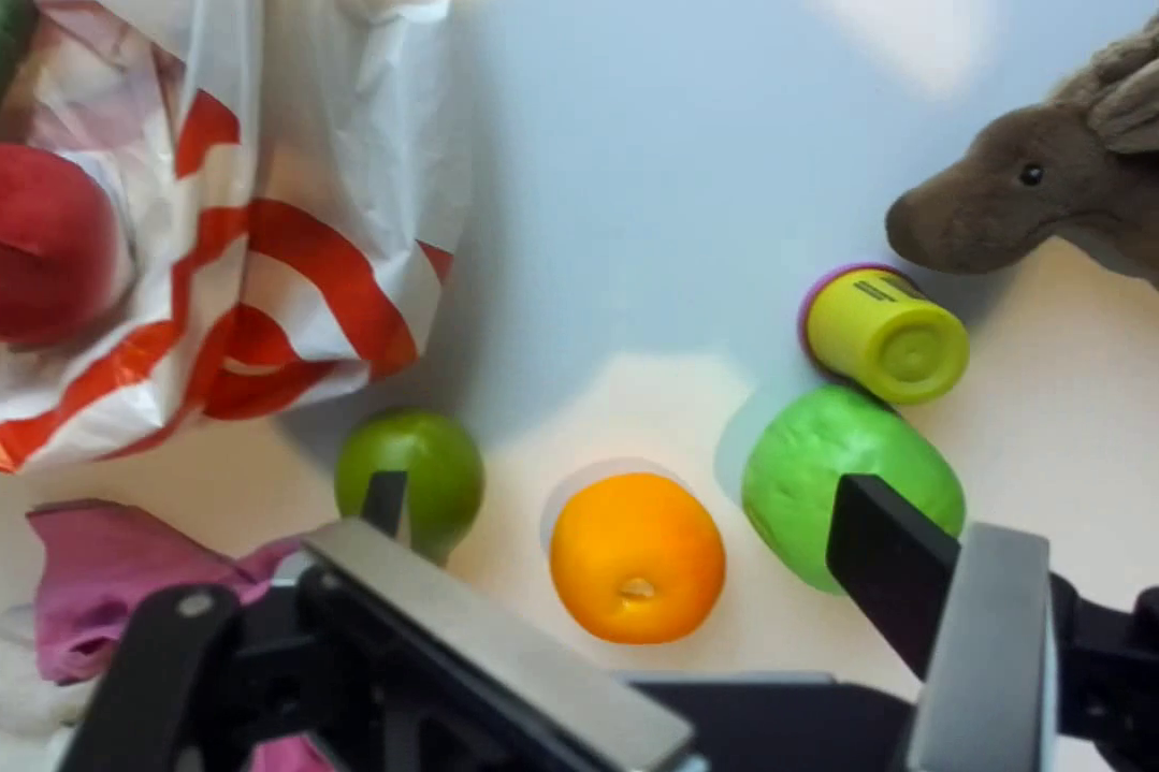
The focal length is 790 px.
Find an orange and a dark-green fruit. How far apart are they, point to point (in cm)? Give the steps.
Orange: at (639, 557), depth ≈ 32.7 cm
Dark-green fruit: at (429, 472), depth ≈ 32.3 cm
Offset across the image ≈ 9.4 cm
Depth offset = 32.7 − 32.3 = 0.4 cm
Total distance = √(offset across the image² + depth offset²) = √(9.4² + 0.4²) = 9.4 cm
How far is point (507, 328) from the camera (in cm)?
35.4
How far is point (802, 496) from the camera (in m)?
0.299
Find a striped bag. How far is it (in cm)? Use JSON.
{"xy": [301, 278], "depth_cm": 30.9}
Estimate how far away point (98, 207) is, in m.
0.317
